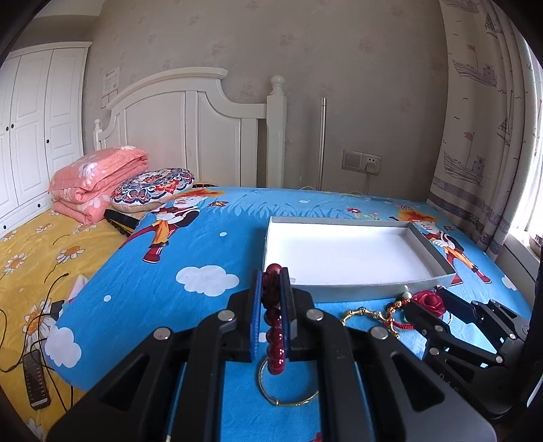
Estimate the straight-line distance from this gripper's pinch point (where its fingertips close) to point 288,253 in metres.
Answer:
0.192

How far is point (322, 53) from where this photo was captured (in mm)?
671

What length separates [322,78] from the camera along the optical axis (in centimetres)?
72.6

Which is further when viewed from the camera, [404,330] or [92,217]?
[92,217]

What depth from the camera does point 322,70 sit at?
71.0cm

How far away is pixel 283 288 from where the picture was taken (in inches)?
3.82

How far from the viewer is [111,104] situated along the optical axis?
3.207 ft

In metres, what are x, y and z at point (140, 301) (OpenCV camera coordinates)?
(-0.166, 0.098, 0.217)

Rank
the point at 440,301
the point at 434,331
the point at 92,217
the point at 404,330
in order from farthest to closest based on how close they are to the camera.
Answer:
the point at 92,217
the point at 404,330
the point at 440,301
the point at 434,331

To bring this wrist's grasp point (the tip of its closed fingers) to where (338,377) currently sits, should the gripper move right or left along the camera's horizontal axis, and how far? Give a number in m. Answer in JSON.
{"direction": "right", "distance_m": 0.019}

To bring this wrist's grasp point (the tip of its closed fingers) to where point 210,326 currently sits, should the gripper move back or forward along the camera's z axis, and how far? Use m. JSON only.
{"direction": "back", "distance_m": 0.065}

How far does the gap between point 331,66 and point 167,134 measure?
90.5 cm

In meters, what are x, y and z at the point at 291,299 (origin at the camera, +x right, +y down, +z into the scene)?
(0.009, 0.033, 0.086)

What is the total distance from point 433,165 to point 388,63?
1.650ft

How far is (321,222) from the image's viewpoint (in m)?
0.372

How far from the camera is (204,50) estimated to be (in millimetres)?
776

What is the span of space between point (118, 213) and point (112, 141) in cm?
92.5

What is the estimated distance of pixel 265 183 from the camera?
96.9cm

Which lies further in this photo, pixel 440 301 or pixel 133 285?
pixel 133 285

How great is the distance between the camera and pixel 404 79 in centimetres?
61.0

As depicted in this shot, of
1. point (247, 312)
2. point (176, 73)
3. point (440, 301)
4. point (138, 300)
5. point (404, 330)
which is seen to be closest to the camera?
point (247, 312)

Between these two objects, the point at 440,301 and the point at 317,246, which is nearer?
the point at 440,301

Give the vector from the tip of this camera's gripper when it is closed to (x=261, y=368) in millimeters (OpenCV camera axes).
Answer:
(-8, 97, 28)

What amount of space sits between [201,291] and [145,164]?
1141 mm

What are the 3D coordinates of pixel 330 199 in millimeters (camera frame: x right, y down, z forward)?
(160, -66, 545)

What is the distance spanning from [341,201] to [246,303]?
0.506 metres

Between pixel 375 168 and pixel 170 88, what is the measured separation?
1.104 metres
